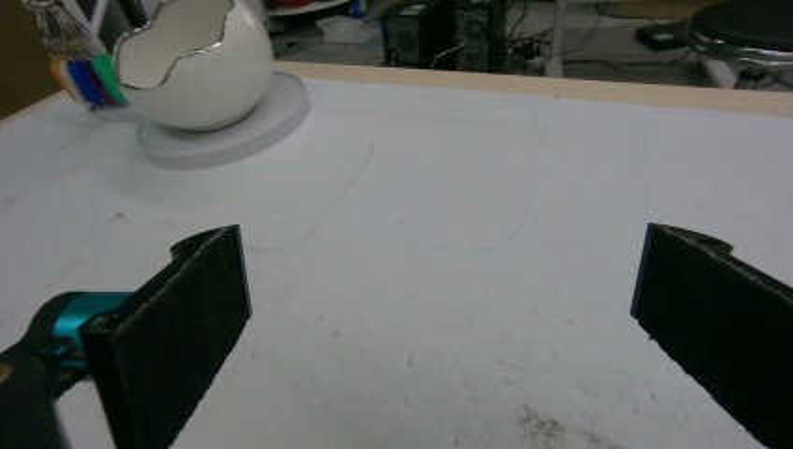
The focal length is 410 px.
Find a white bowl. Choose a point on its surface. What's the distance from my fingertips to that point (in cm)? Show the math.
Where the fingertips would meet: at (428, 254), depth ≈ 11.2 cm
White bowl: at (193, 60), depth ≈ 30.6 cm
Ahead = object depth − fingertip depth = 30.6 − 11.2 = 19.4 cm
Right of the fingertips ≈ -16.2 cm
Down from the fingertips ≈ -13.3 cm
Straight-line distance = √(ahead² + right² + down²) = √(19.4² + (-16.2)² + (-13.3)²) = 28.6 cm
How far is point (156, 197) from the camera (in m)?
0.330
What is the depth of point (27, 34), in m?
1.469
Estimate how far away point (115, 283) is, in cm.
26.5
